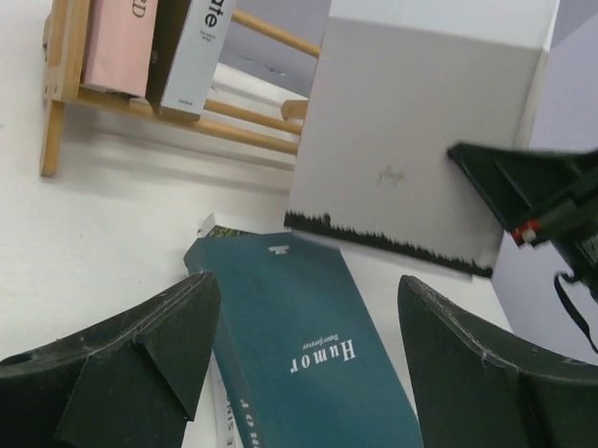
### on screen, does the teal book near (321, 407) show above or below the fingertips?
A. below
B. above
A

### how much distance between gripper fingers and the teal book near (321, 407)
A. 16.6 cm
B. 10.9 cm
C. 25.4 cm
C

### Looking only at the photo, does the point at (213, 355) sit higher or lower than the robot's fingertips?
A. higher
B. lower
B

